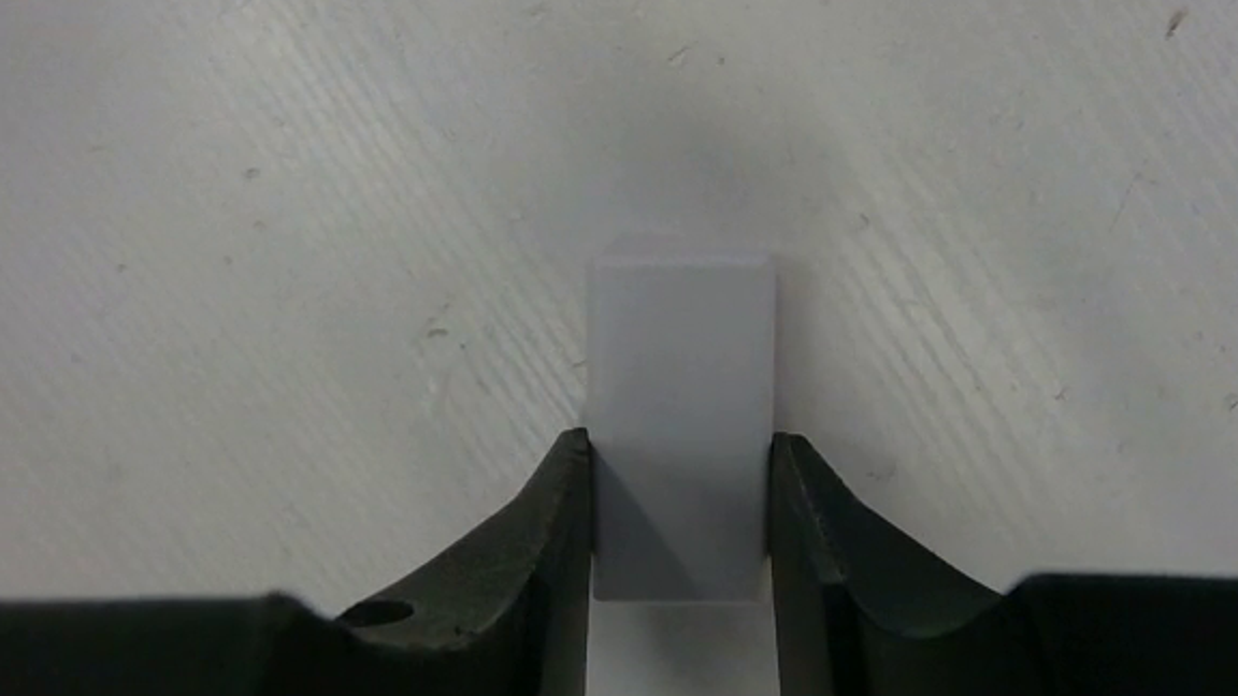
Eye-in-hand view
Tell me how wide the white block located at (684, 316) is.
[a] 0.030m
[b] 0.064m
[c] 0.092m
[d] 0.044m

a

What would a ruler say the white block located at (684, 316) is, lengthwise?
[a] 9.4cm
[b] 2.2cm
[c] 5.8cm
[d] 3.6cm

c

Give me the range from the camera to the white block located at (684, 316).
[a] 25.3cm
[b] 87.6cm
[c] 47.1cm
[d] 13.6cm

d

